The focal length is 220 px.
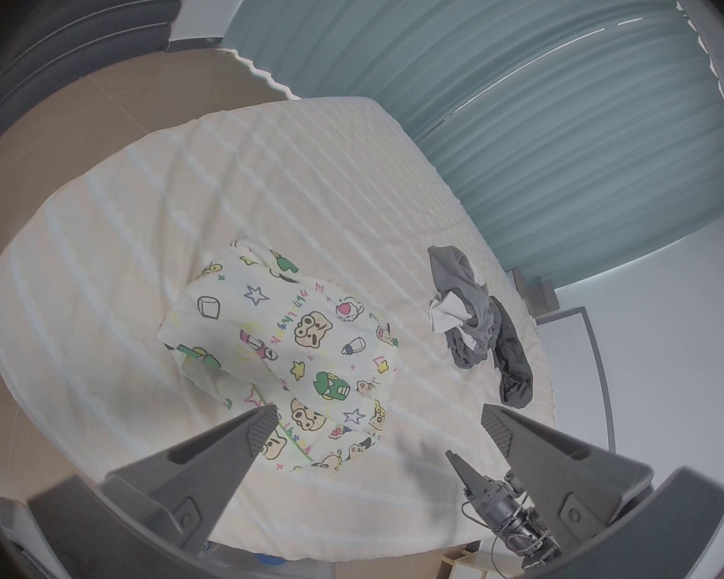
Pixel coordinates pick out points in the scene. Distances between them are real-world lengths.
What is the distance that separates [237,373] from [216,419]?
63 mm

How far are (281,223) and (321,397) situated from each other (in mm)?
277

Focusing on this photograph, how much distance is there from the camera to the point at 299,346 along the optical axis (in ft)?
0.869

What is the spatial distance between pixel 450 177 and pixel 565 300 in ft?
4.625

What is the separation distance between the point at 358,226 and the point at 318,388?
0.349 meters

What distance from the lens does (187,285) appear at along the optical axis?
0.232 m

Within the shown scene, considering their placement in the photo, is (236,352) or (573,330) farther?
(573,330)

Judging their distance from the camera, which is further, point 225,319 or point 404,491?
point 404,491

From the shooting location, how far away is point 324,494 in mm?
225

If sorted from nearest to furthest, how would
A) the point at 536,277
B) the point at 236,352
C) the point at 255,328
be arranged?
the point at 236,352 → the point at 255,328 → the point at 536,277

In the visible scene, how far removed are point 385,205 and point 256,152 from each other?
0.346 m

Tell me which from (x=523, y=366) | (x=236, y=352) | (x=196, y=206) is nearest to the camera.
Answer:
(x=236, y=352)

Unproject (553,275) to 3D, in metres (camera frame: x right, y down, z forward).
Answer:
(1.673, -0.147, 1.519)

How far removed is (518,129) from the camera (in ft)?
3.041

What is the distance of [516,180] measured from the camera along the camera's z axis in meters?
1.142

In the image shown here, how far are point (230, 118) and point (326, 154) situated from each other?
23.8 centimetres

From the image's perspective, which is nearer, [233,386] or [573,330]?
[233,386]

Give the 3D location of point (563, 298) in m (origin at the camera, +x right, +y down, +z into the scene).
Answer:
(1.720, 0.057, 1.429)

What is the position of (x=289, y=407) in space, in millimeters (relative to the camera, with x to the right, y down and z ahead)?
(-88, 138, 234)

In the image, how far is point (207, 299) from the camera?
0.689 ft

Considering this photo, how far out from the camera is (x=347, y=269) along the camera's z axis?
0.412 meters

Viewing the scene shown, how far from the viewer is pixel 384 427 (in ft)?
1.083

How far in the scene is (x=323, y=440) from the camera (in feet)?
0.797
